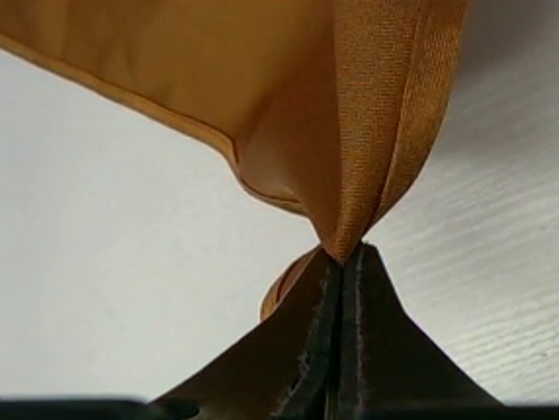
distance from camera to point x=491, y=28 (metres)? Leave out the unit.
0.252
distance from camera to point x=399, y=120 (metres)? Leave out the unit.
0.165
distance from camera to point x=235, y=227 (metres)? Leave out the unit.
0.340
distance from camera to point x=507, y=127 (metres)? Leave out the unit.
0.258
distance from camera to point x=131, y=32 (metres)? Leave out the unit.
0.341
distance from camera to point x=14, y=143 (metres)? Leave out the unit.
0.408
